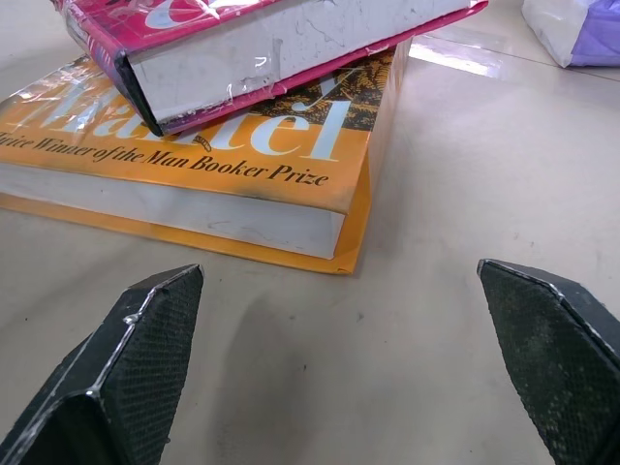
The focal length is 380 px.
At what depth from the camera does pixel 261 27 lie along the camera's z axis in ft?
0.413

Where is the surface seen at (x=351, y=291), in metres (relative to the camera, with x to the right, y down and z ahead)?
(0.015, 0.019, 0.125)

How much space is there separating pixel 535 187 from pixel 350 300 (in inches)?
3.88

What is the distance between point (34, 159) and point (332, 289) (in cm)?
11.7

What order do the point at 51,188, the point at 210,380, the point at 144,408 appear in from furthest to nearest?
1. the point at 51,188
2. the point at 210,380
3. the point at 144,408

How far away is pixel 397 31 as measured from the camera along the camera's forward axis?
5.93 inches

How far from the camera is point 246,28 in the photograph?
0.124m

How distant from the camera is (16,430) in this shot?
0.174 ft

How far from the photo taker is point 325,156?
0.122 meters

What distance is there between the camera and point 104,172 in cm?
12.8

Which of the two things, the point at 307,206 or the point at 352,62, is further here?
the point at 352,62

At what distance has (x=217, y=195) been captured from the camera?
0.385 feet

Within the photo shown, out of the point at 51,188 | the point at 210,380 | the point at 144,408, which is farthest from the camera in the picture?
the point at 51,188

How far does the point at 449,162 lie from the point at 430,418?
4.50 inches

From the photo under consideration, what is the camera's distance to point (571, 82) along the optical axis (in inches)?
9.17

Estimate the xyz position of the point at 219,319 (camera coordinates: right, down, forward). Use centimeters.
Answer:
(-2.7, 2.7, 11.9)

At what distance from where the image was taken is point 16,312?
122 mm

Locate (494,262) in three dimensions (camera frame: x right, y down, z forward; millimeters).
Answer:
(47, 7, 94)

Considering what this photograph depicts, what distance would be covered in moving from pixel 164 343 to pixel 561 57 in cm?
28.8

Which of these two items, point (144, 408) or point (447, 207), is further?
point (447, 207)

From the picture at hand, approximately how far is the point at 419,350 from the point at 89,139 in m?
0.138

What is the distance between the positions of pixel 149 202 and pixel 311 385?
0.267 feet
